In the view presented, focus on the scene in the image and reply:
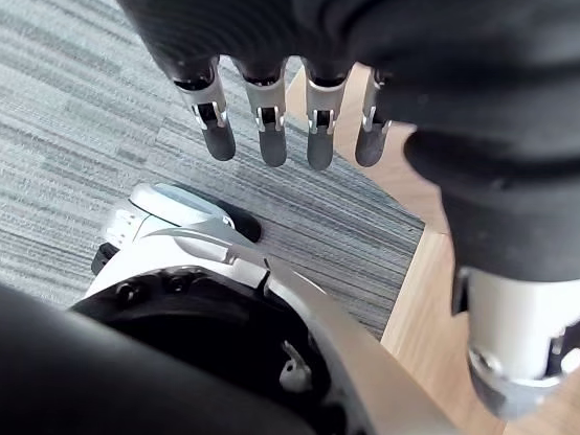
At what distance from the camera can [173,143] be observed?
591mm

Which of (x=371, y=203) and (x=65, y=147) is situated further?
(x=371, y=203)

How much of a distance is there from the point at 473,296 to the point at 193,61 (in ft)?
0.301

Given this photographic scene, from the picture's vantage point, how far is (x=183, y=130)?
594 mm

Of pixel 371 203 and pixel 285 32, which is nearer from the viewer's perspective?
pixel 285 32

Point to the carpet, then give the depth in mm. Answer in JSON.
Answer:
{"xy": [60, 117], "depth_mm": 552}

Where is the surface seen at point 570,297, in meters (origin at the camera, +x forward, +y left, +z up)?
(0.053, -0.049, -0.014)

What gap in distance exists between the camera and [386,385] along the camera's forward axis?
0.070 metres

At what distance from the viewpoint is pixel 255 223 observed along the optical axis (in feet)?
2.045

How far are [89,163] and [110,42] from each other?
0.209m

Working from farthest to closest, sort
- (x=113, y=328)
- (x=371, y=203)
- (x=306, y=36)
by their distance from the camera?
(x=371, y=203), (x=113, y=328), (x=306, y=36)

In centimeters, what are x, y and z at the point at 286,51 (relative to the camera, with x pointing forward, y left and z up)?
(7.8, 0.1, 4.0)

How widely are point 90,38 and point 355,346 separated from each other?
67.7 cm

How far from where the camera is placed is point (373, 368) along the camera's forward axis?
7.4 centimetres

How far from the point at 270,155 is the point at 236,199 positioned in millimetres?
442

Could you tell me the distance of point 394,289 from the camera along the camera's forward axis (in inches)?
27.71

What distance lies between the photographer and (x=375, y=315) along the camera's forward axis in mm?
697

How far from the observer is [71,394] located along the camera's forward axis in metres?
0.042
